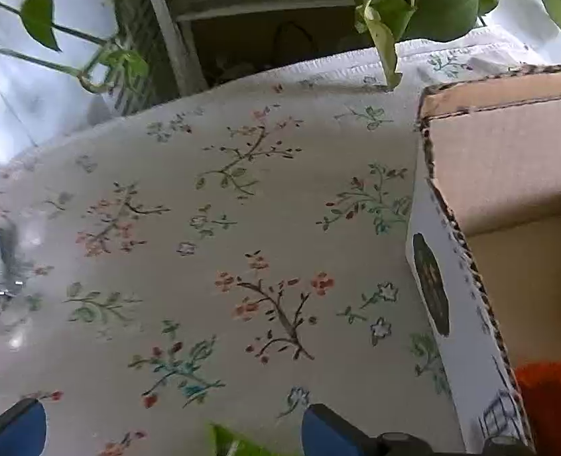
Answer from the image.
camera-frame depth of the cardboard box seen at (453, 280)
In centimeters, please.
roughly 15.6 centimeters
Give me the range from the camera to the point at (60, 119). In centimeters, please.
roughly 37.4 centimeters
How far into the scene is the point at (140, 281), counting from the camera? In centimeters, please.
roughly 23.2 centimeters
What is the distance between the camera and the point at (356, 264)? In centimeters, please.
roughly 22.4 centimeters
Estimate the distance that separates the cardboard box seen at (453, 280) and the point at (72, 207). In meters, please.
roughly 0.218 meters
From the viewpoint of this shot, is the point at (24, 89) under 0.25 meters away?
no
